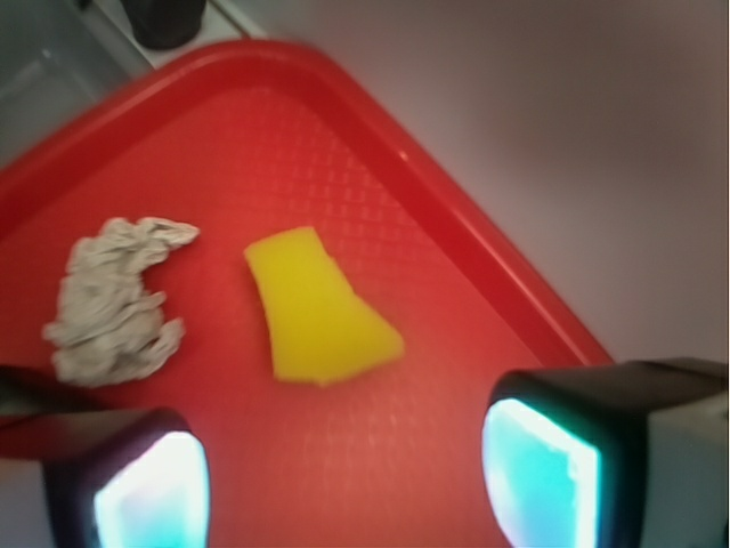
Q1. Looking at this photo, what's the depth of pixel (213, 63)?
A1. About 17.2 centimeters

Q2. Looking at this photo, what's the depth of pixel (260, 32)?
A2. About 19.5 centimeters

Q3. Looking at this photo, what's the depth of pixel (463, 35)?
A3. About 13.6 centimeters

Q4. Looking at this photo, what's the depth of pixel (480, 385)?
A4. About 16.2 centimeters

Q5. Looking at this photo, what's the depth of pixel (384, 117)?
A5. About 17.8 centimeters

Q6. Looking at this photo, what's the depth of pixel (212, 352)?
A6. About 15.0 centimeters

